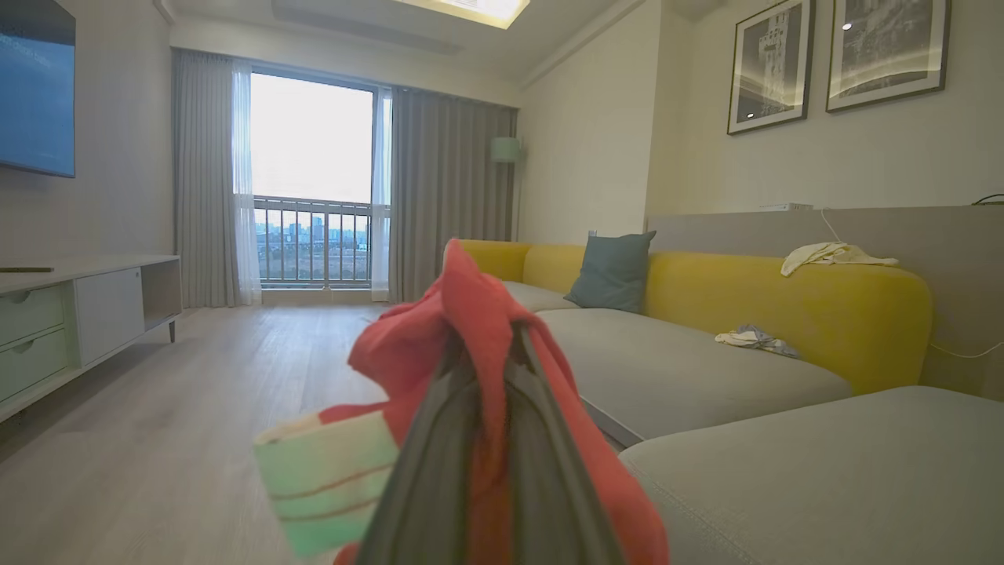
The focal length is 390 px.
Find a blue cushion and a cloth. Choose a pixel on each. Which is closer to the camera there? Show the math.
Blue cushion: at (608, 287), depth ≈ 199.3 cm
Cloth: at (824, 253), depth ≈ 131.4 cm
Depths: 131.4 < 199.3
Closer: cloth
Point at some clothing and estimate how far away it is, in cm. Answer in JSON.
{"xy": [751, 338], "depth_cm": 126.6}
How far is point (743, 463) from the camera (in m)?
0.567
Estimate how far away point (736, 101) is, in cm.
211.2
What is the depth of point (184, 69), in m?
2.769
